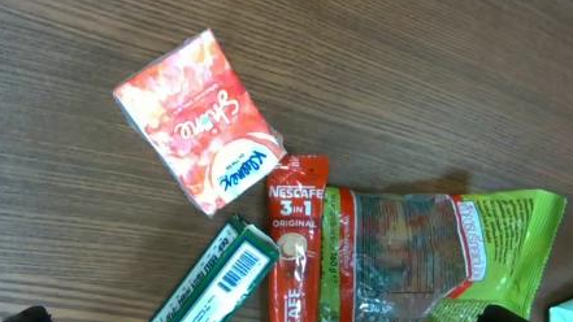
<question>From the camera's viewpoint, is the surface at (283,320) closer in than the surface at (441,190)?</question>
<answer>Yes</answer>
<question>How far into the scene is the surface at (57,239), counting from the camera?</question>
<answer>20.4 centimetres</answer>
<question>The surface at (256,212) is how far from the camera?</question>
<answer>24.1 centimetres</answer>
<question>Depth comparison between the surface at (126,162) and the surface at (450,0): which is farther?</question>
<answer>The surface at (450,0)</answer>
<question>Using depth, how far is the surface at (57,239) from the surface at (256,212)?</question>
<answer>10.5 centimetres</answer>
